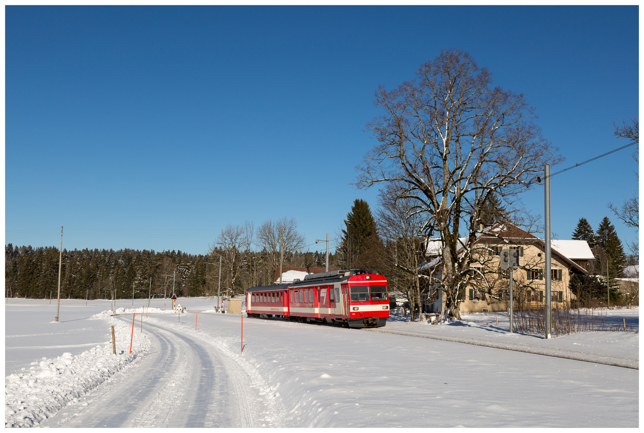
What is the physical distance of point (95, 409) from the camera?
8.26 metres

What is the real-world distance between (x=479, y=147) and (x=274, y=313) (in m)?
20.4

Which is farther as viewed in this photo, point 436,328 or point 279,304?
point 279,304

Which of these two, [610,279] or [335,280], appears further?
[610,279]

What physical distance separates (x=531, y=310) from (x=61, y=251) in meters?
39.1

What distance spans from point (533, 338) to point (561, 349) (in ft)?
11.2

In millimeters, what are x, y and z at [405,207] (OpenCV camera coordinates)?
(5710, -590, 32969)

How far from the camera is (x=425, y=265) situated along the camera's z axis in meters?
44.7

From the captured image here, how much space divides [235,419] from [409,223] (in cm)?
2633

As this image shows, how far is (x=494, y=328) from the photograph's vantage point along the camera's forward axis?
23.4m

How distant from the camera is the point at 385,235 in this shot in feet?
118

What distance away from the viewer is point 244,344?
18.8 m

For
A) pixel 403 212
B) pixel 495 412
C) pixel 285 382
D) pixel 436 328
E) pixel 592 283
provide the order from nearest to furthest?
1. pixel 495 412
2. pixel 285 382
3. pixel 436 328
4. pixel 403 212
5. pixel 592 283

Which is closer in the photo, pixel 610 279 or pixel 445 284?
pixel 445 284

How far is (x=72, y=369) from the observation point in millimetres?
11867

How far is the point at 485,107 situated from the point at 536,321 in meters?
13.7

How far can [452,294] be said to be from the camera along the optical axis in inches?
1150

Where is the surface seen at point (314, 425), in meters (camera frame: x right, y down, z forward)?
(-0.10, 2.98, 6.85)

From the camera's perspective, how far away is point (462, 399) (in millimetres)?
7754

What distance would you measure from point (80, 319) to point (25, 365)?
1486 inches

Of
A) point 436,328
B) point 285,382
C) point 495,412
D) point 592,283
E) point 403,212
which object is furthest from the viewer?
point 592,283

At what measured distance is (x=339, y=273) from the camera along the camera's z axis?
2961 centimetres

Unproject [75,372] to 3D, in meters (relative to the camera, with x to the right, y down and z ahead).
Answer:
(-5.92, 3.73, 11.54)
